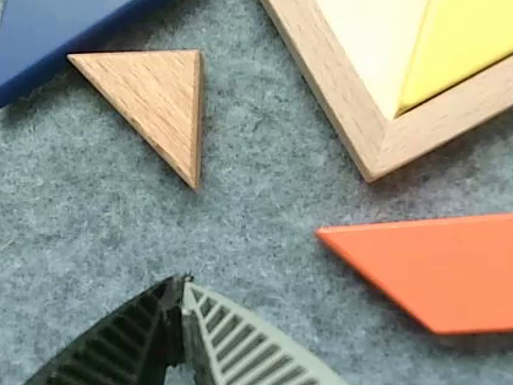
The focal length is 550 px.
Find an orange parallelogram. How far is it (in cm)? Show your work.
Pixel: (475, 271)
Edge pixels: (458, 218), (465, 333)
Span in pixels = sqrt((465 - 458)^2 + (333 - 218)^2) = 115 px
Real span ≈ 2.5 cm
Depth = focal length * real span / span in pixels = 550 * 2.5 / 115 = 12.0 cm
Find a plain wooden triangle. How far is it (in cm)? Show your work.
Pixel: (154, 102)
Edge pixels: (130, 124), (202, 55)
Span in pixels = sqrt((202 - 130)^2 + (124 - 55)^2) = 100 px
Real span ≈ 2.4 cm
Depth = focal length * real span / span in pixels = 550 * 2.4 / 100 = 13.2 cm
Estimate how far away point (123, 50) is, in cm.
14.6
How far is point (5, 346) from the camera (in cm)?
14.3
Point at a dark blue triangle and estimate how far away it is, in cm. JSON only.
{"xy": [77, 1], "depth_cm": 13.8}
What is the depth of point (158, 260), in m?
0.140
